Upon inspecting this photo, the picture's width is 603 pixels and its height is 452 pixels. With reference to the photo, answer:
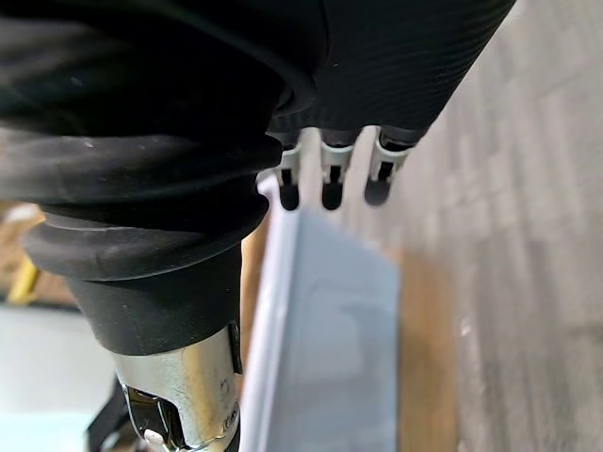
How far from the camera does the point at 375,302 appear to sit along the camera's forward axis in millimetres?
527

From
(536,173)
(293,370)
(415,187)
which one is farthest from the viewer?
(415,187)

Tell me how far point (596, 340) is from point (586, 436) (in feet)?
0.46

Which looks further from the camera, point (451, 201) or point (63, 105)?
point (451, 201)

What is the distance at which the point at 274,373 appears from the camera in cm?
35.7

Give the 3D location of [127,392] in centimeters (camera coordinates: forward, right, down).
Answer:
(6.9, -4.0, 3.7)

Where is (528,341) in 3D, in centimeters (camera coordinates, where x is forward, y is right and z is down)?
(48.2, 39.9, 17.6)

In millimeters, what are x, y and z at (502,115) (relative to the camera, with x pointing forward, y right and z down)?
(609, 450, -265)

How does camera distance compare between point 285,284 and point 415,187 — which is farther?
point 415,187

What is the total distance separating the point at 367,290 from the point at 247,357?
0.27 meters

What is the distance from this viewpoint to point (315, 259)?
43.7 centimetres

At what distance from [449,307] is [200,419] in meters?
0.63

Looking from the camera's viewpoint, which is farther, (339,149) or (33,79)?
(339,149)

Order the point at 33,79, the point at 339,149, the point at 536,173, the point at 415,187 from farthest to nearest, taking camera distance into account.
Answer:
the point at 415,187
the point at 536,173
the point at 339,149
the point at 33,79

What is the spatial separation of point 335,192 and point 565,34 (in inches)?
30.05

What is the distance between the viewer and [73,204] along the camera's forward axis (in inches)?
1.80

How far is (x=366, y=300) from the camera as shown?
0.51m

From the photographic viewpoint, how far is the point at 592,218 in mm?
455

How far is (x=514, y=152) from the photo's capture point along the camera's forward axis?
572 mm

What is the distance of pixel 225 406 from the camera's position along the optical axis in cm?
8.3

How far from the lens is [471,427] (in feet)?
1.68

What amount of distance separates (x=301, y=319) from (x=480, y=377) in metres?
0.38

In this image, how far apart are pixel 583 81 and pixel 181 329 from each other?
777 millimetres
